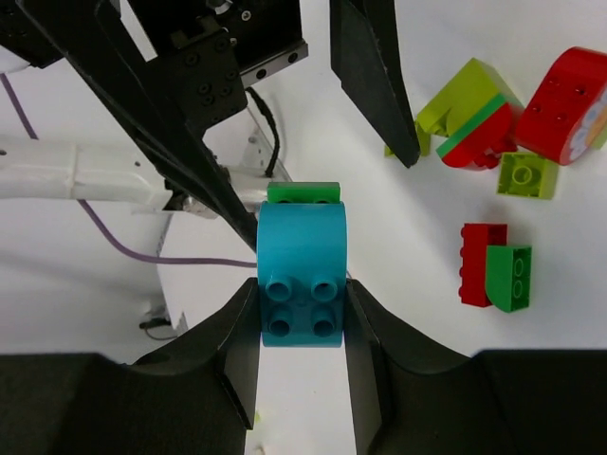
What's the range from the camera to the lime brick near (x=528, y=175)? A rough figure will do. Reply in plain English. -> 265 mm from the camera.
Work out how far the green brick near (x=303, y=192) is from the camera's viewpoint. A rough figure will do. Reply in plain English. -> Around 160 mm.
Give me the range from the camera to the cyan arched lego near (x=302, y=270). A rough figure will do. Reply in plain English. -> 132 mm or so.
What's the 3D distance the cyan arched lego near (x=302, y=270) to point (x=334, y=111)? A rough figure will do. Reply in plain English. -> Around 363 mm, point to point.
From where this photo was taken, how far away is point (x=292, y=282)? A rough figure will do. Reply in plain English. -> That's 133 mm.
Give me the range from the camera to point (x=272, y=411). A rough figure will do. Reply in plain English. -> Roughly 571 mm.
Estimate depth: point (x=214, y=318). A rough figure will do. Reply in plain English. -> Approximately 100 mm.
